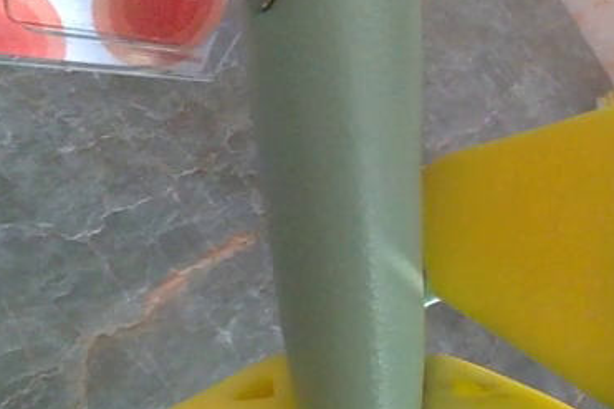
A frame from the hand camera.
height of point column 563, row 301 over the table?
6.2 in

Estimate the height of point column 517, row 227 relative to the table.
6.1 in

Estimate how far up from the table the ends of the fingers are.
4.7 in

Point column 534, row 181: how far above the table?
6.2 in

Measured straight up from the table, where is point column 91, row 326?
0.0 in

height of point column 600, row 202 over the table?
6.5 in

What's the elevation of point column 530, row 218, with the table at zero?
6.1 in

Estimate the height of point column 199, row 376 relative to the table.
0.0 in

